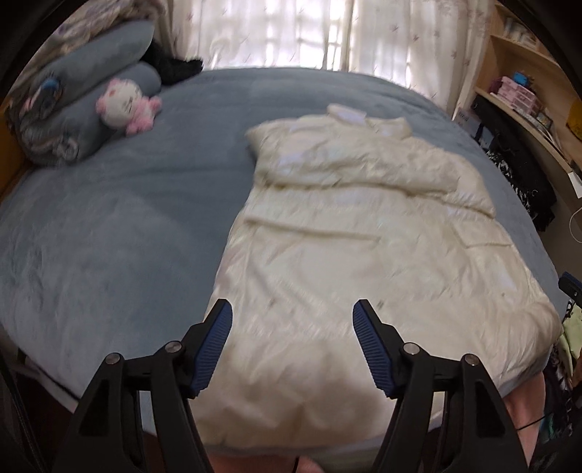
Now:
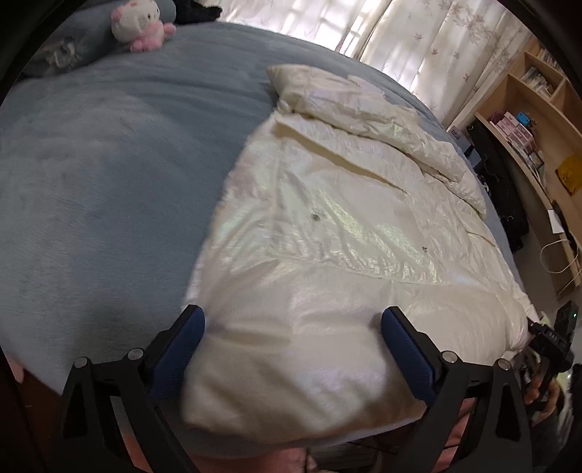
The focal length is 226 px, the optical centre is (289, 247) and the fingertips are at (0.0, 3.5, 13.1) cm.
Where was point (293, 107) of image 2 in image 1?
[266, 180]
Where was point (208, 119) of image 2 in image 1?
[201, 212]
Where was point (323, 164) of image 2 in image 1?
[288, 242]
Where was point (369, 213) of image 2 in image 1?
[326, 284]
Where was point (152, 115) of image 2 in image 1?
[157, 218]
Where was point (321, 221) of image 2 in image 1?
[276, 304]
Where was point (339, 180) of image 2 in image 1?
[302, 256]
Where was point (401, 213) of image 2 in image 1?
[367, 270]
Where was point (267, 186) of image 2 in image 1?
[239, 282]
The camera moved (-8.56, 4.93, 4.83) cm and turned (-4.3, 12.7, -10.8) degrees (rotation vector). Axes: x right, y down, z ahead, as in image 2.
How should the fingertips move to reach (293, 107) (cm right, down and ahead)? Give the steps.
In image 1: (266, 180)
Lens distortion: noticeable, but triangulation still works here
Without the rotation = (266, 180) rotated by (4.3, -12.7, 10.8) degrees = (228, 149)
Shift in x = 228 - 293 = -65 px
Pixels from centre = 228 - 289 = -61 px
Depth = (focal length * move right - pixels from centre * move ahead) / shift = (226 * (-8.56) - (-61) * 4.83) / (-65) = (-1934.56 - (-294.63)) / (-65) = -1639.93 / (-65) = 25.2 cm
Right of the camera ~ 0.5 cm
Down from the camera ~ -18.1 cm
From the fingertips = (right, down, depth) - fingertips = (0.5, -18.1, 25.2) - (0.0, 3.5, 13.1) = (0.5, -21.6, 12.1) cm
Is that point where the fingertips would close? no
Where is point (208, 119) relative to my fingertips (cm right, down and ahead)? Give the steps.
In image 1: (201, 212)
Lens distortion: too large to triangulate
Estimated depth ~ 22.7 cm
Right of the camera ~ -9.7 cm
Down from the camera ~ -15.4 cm
From the fingertips = (right, down, depth) - fingertips = (-9.7, -15.4, 22.7) - (0.0, 3.5, 13.1) = (-9.7, -18.9, 9.6) cm
Is that point where the fingertips would close? no
